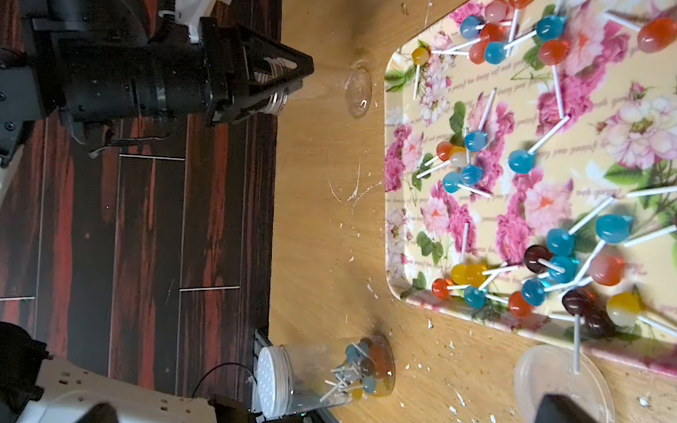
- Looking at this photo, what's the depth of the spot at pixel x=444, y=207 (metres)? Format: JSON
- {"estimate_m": 0.351}
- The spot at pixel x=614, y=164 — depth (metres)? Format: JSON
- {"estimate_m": 0.229}
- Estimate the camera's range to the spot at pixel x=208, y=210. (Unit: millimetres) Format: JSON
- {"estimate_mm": 816}
